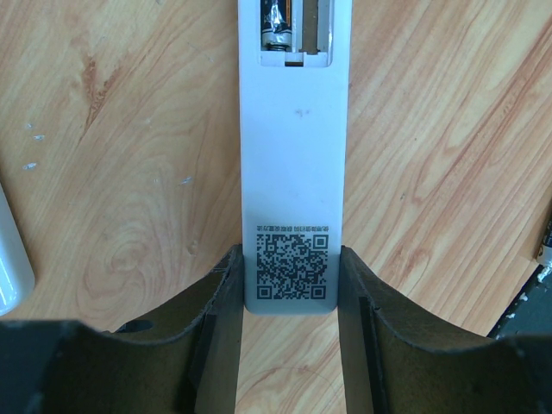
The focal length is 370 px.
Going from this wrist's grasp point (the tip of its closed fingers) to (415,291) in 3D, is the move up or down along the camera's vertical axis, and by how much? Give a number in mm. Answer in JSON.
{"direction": "down", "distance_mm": 20}

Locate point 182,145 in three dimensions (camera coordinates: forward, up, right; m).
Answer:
(0.141, 0.023, -0.035)

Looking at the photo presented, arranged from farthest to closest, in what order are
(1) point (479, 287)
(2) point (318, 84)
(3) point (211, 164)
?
1. (1) point (479, 287)
2. (3) point (211, 164)
3. (2) point (318, 84)

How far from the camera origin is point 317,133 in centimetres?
12.2

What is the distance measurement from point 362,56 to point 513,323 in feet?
0.481

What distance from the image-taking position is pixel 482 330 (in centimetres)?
17.6

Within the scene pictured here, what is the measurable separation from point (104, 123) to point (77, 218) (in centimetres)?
3.8

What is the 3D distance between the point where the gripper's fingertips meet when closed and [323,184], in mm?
36

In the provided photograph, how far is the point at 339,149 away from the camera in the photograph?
123mm

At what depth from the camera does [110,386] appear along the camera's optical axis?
0.039 metres

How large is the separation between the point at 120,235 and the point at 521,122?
6.75 inches

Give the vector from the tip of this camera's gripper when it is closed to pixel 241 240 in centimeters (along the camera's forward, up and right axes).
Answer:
(0.3, 0.5, -2.1)

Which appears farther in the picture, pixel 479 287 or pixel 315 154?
pixel 479 287

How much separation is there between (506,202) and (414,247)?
1.84 inches

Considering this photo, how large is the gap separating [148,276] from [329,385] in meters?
0.098

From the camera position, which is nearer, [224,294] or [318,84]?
[224,294]

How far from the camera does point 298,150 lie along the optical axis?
0.123 m

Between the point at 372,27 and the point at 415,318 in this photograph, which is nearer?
the point at 415,318

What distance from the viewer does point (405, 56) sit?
141 mm

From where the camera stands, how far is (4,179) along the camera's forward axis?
138 millimetres

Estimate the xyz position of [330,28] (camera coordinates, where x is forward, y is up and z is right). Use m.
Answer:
(0.115, 0.056, 0.017)

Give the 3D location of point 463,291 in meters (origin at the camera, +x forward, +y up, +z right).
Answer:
(0.170, -0.040, 0.088)

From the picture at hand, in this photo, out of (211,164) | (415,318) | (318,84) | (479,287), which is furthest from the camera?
(479,287)

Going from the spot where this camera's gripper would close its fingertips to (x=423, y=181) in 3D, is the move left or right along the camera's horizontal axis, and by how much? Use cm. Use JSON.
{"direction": "right", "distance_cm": 5.6}

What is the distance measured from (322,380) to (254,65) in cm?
14.1

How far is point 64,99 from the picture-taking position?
134mm

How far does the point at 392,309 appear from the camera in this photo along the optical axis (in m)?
0.086
